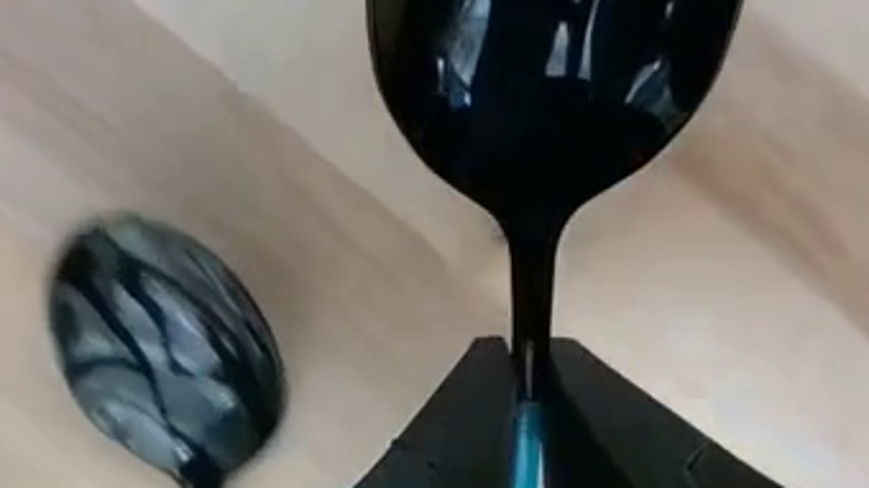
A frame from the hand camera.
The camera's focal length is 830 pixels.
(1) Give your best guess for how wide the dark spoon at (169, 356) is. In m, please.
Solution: 0.043 metres
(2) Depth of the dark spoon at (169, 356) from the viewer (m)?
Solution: 0.121 metres
